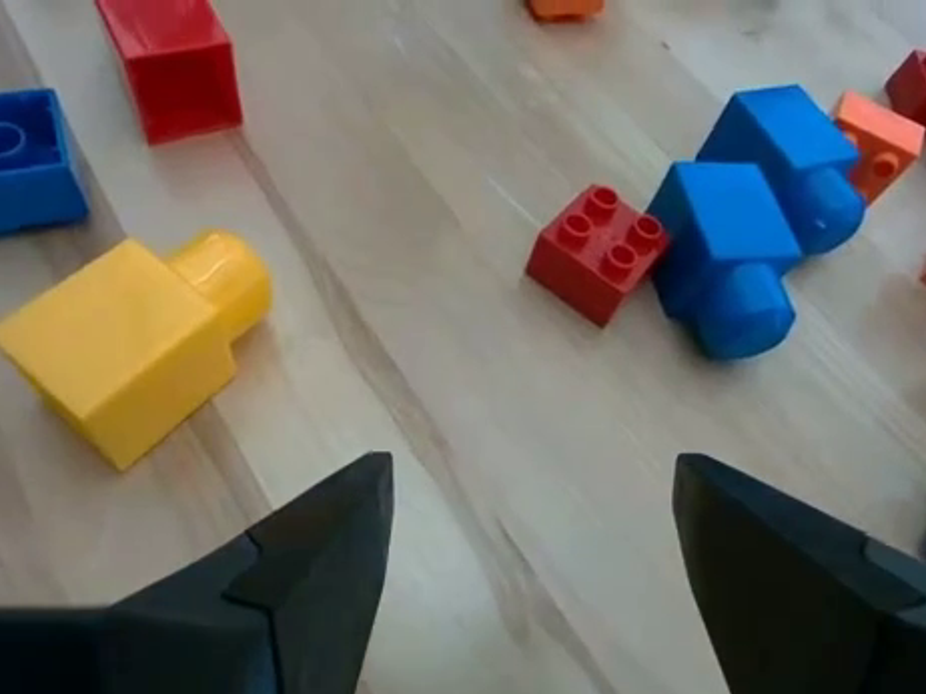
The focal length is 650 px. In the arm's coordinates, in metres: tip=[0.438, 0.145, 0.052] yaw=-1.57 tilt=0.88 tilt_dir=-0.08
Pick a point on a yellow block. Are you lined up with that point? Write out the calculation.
Yellow block: pixel (129, 343)
Where the gripper would land if lowered straight down: (490, 558)
Error right in the picture ~ -0.083 m
Error up in the picture ~ 0.035 m
Picture right, in the arm's axes = (cos(yaw), sin(yaw)) = (cos(-1.57), sin(-1.57)) = (0.001, -1.000)
Picture up, in the arm's axes = (-sin(yaw), cos(yaw)) = (1.000, 0.001)
Move = error right * picture right + error up * picture up = -0.083 * (0.001, -1.000) + 0.035 * (1.000, 0.001) = (0.035, 0.083) m
Target = tip + move = (0.438, 0.145) + (0.035, 0.083) = (0.473, 0.228) m
Length of the move = sqrt(0.035**2 + 0.083**2) = 0.090 m
Lined up (within 0.02 m)? 0.090 >= 0.02, so no
